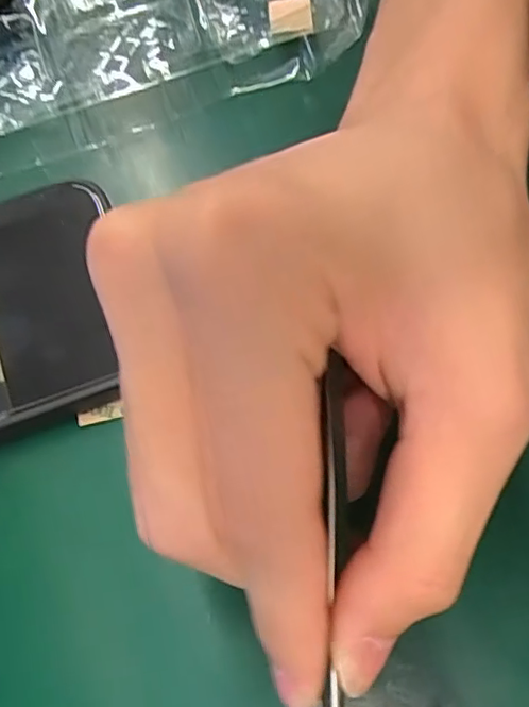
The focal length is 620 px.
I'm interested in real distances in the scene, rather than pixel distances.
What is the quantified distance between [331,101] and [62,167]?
0.332 feet

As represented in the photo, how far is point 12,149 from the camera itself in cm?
24.2

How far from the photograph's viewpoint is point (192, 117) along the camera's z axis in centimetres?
24.9

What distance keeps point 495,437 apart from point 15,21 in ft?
0.808

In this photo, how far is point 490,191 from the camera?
0.133m

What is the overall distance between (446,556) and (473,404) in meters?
0.029

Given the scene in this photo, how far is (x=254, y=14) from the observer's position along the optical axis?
0.261 meters

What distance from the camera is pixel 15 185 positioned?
0.813ft

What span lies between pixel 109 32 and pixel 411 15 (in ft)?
0.411

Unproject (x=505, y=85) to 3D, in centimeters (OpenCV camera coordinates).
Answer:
(5.9, -6.1, 16.1)

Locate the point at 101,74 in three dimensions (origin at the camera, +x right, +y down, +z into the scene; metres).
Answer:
(-0.056, -0.094, 0.255)

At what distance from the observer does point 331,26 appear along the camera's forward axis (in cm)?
25.5

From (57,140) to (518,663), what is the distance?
0.224 meters

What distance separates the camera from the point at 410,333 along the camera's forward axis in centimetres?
11.9

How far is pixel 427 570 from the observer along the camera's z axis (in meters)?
0.111

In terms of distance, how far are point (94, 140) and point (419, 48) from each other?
0.124 metres

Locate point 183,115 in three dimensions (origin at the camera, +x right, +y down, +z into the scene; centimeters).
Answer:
(-2.7, -7.9, 24.7)

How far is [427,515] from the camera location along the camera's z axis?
11.3 cm
